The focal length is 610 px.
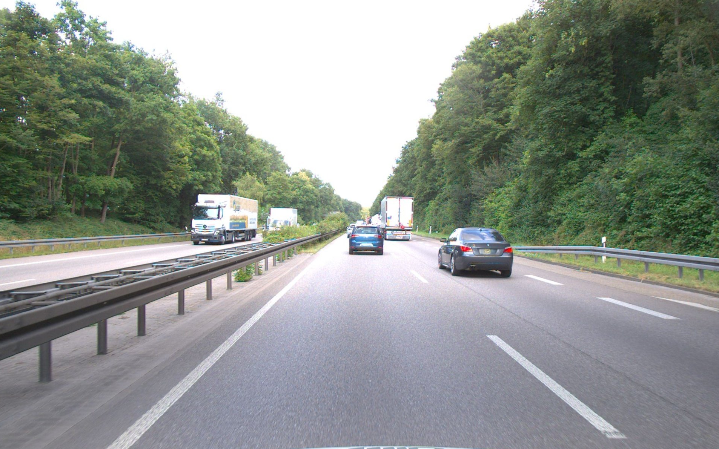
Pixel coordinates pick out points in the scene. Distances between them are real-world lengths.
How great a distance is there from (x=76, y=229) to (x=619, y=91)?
3815cm

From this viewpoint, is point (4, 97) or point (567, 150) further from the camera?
point (567, 150)

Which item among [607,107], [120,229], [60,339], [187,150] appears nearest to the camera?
[60,339]

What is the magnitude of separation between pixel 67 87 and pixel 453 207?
42840 millimetres

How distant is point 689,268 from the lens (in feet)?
57.6

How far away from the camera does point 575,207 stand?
32.2 meters

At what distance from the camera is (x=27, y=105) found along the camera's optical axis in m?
38.0

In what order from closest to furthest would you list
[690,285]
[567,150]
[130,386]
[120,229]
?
1. [130,386]
2. [690,285]
3. [567,150]
4. [120,229]

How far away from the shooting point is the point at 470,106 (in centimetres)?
6022

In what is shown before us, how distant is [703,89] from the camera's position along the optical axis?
2198 centimetres

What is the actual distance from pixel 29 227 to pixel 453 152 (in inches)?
1615

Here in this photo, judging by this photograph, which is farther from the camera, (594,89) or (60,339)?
(594,89)

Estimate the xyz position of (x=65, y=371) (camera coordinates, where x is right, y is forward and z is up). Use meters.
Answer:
(-3.13, 6.52, -1.49)

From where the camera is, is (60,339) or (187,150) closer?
(60,339)

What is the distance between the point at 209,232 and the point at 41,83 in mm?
16871

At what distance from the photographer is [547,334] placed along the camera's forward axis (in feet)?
28.5

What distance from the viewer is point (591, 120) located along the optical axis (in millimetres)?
33934

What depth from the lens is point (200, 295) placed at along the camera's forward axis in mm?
13731

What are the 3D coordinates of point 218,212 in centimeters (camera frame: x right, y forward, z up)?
(-1165, 5063, 95)

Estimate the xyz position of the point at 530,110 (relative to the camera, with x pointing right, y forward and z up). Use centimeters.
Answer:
(1040, 3698, 661)

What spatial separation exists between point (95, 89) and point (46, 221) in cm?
937

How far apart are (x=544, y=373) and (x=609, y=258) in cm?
1982

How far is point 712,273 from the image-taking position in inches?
657
